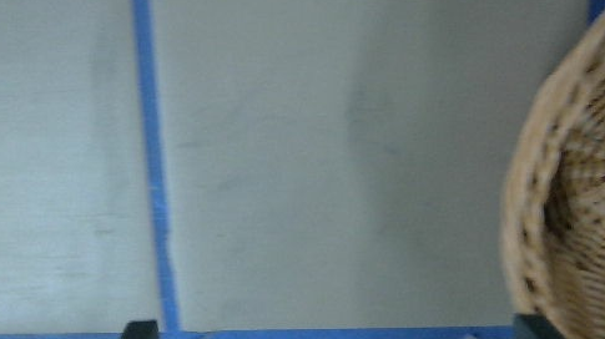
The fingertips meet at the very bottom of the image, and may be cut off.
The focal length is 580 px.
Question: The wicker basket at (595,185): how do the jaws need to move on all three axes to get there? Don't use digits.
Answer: one hundred fifty millimetres right / eight millimetres up / one hundred fifty millimetres forward

